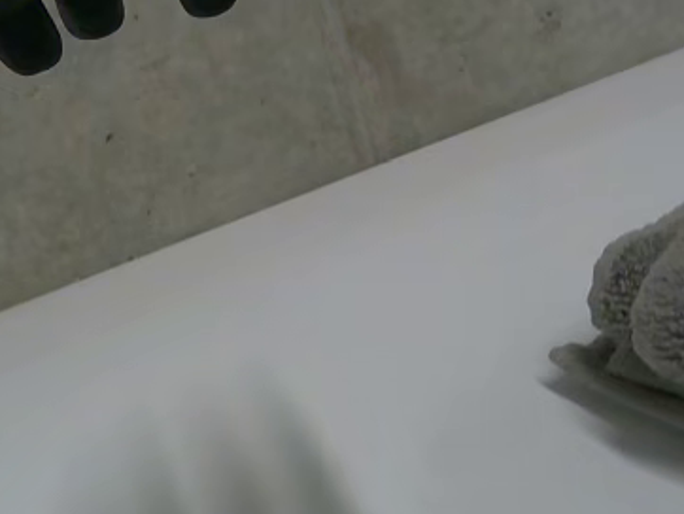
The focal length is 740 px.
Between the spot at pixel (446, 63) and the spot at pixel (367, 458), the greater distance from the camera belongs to the spot at pixel (446, 63).
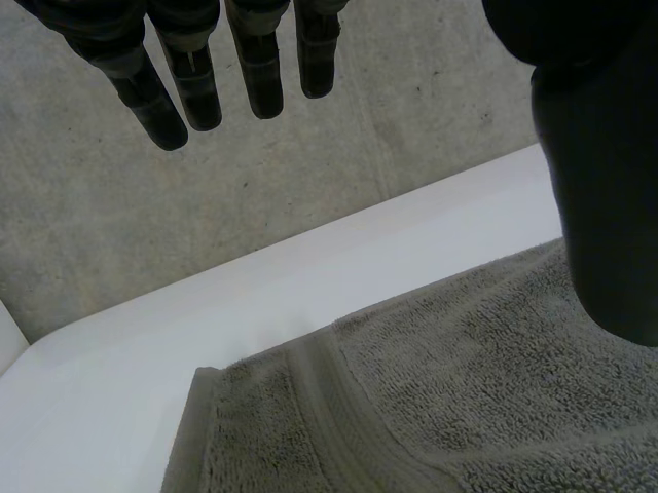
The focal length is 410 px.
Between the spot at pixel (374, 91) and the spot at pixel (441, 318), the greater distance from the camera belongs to the spot at pixel (374, 91).
